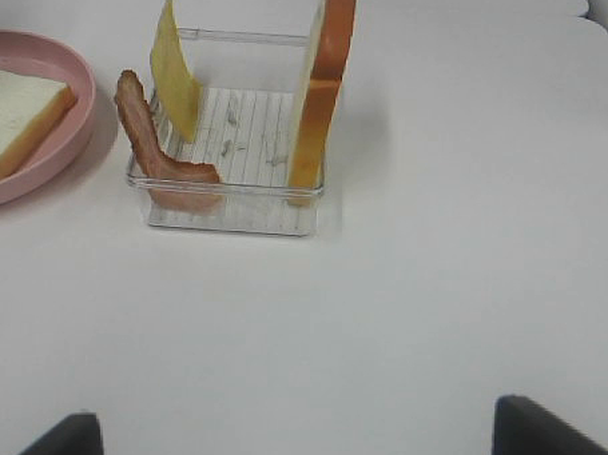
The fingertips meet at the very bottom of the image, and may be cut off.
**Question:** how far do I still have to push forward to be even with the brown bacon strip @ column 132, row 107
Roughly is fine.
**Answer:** 35 cm

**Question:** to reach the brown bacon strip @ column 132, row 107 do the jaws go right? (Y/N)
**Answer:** N

